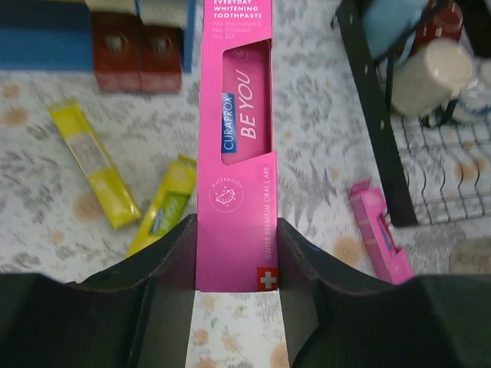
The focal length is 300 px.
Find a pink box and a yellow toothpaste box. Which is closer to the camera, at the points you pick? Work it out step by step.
Pink box: pixel (238, 211), depth ≈ 13.5 cm
Yellow toothpaste box: pixel (87, 149), depth ≈ 36.9 cm
Depths: 13.5 < 36.9
Answer: pink box
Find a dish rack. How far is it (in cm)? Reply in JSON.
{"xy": [433, 159], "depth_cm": 51.9}
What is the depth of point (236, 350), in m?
0.384
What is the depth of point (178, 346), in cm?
9.5
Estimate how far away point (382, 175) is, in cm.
45.1
